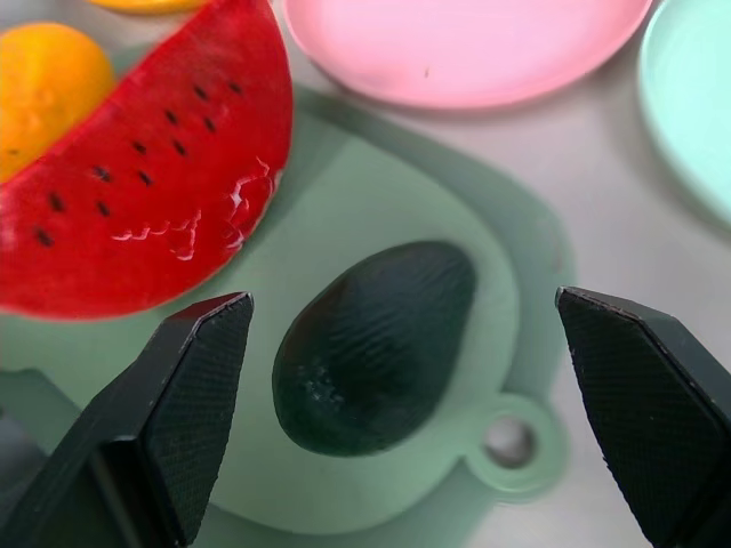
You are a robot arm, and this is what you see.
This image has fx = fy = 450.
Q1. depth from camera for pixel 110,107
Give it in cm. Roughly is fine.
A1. 15cm

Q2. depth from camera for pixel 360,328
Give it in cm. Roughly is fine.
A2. 14cm

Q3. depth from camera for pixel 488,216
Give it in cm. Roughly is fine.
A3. 21cm

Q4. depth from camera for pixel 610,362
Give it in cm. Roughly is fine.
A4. 8cm

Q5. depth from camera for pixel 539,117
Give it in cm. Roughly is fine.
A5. 22cm

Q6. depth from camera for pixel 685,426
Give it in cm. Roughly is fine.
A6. 6cm

